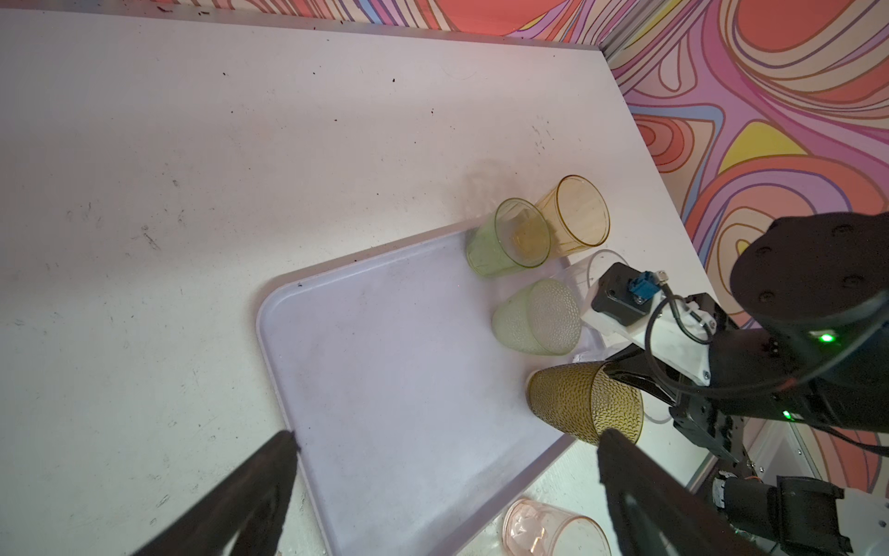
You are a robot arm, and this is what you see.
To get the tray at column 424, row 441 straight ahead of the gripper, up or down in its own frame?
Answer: down
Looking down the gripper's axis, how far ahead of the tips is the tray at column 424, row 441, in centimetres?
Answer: 14.2
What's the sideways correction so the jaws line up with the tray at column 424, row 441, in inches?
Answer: left: 0.8
